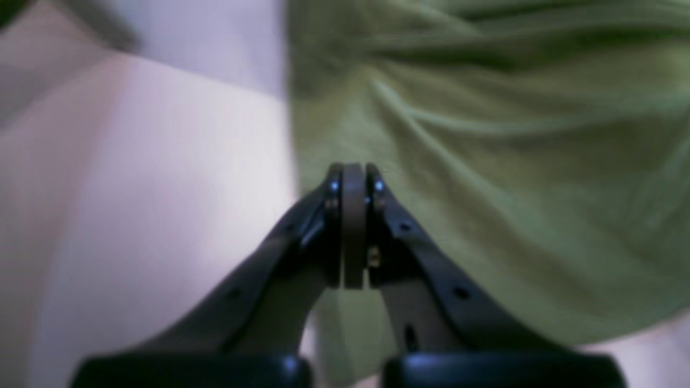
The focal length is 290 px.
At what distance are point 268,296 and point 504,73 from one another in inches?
9.02

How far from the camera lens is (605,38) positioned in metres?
0.209

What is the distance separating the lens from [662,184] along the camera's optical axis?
0.189m

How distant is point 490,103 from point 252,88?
0.175 m

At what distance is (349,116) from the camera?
21.0 centimetres

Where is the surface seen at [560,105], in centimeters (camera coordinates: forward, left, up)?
(20.6, -14.9, 6.5)

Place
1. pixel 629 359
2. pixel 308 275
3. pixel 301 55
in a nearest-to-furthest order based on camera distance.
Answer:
pixel 308 275, pixel 629 359, pixel 301 55

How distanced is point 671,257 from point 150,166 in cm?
35.0

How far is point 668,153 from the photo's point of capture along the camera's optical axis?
7.58 inches

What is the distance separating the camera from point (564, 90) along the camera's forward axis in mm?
209

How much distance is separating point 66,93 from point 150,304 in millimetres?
184

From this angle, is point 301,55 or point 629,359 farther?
point 301,55

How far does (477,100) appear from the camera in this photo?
21.0 centimetres

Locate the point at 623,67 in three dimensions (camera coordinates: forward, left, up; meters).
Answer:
(0.208, -0.197, 0.094)

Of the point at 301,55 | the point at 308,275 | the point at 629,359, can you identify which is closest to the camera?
the point at 308,275

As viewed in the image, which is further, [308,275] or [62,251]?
[62,251]

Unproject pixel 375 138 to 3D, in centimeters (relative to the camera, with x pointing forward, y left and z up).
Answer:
(20.6, -1.8, 4.1)

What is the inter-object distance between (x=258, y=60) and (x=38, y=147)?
183 millimetres

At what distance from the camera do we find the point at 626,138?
0.641ft

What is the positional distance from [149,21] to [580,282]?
36.8 cm

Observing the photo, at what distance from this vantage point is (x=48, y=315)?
0.193m

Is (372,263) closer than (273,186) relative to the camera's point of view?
Yes

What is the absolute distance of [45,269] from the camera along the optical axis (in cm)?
20.0
